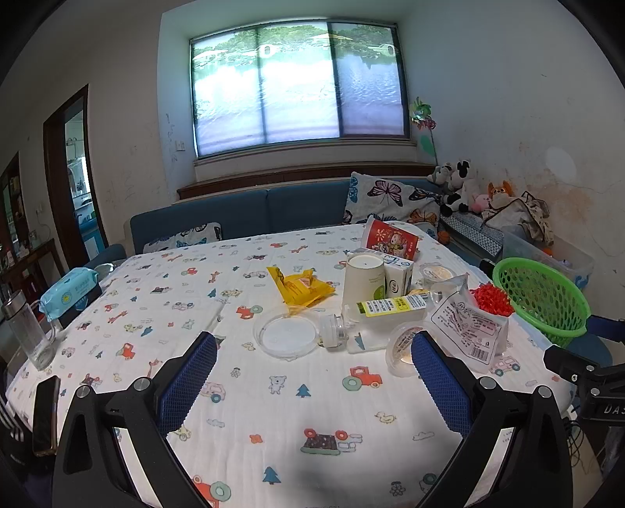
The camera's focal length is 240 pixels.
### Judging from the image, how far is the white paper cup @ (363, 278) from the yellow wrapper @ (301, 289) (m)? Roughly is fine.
0.11 meters.

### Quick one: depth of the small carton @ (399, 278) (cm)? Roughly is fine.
34 centimeters.

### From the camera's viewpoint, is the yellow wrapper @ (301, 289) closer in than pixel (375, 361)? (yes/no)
No.

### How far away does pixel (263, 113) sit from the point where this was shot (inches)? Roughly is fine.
72 inches.

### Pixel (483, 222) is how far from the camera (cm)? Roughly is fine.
102 centimeters.

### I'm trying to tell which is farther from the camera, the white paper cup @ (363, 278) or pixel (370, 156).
Pixel (370, 156).

